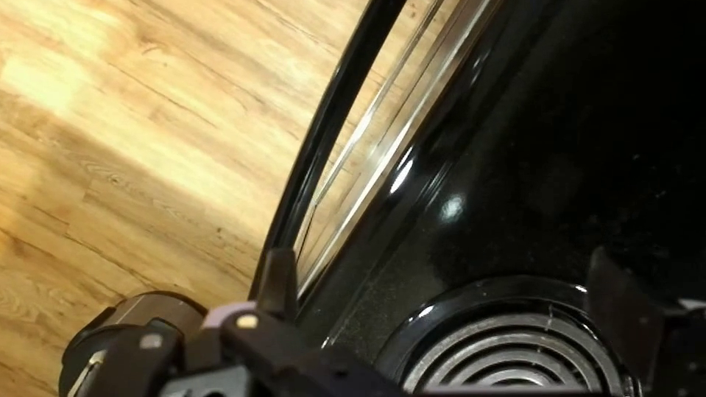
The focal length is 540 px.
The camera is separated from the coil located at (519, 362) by 33 centimeters.
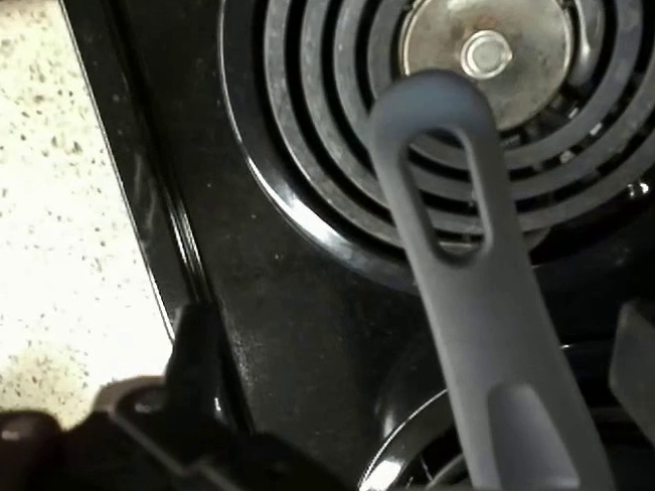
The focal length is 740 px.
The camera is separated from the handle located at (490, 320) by 17 centimeters.
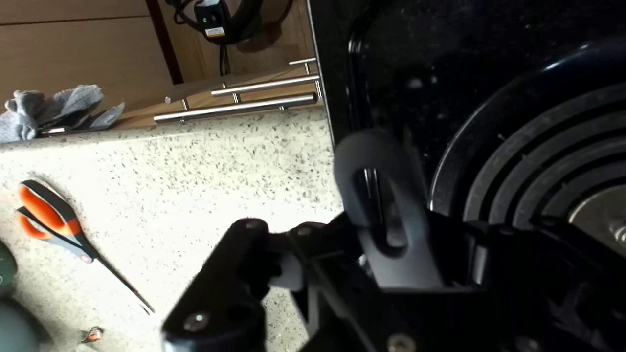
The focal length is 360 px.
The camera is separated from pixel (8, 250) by 49 centimeters.
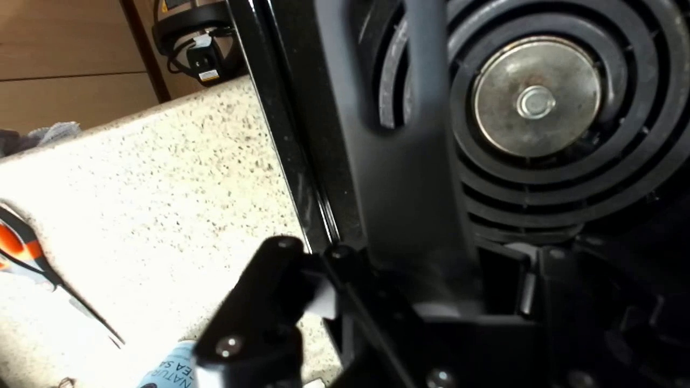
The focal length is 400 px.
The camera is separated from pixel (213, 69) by 90 centimeters.
